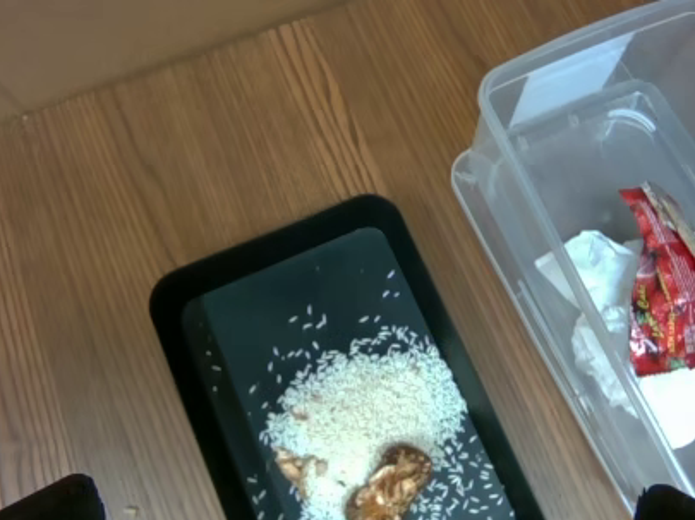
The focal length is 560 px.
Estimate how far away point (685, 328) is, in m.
0.36
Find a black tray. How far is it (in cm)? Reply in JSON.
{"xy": [325, 265], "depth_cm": 42.3}
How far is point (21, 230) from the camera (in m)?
0.43
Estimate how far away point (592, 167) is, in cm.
44.4
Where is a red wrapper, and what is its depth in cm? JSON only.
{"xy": [687, 333], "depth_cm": 35.9}
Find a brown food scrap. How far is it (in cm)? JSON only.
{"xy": [378, 505], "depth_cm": 38.0}
